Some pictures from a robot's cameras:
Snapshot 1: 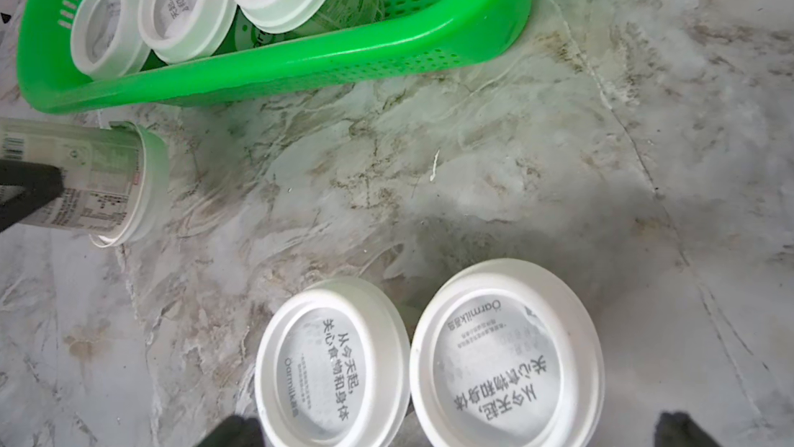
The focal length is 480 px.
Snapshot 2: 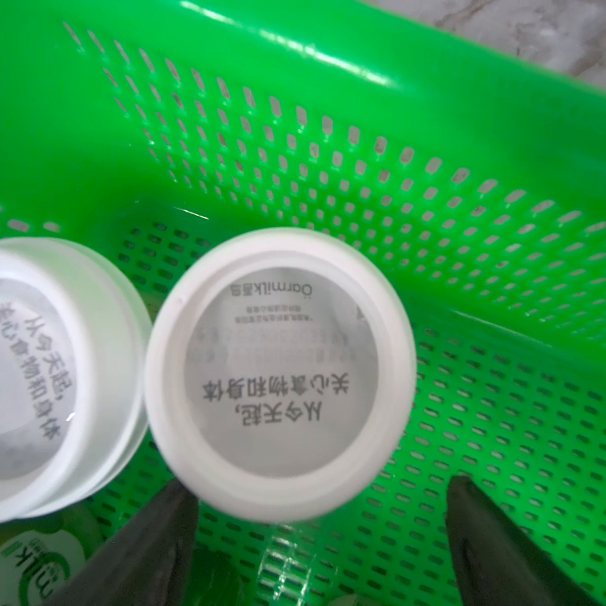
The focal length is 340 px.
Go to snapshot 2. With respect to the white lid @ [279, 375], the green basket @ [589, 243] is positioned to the right in the frame.
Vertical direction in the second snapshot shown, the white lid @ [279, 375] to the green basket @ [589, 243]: up.
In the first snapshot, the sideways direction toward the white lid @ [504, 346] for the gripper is right.
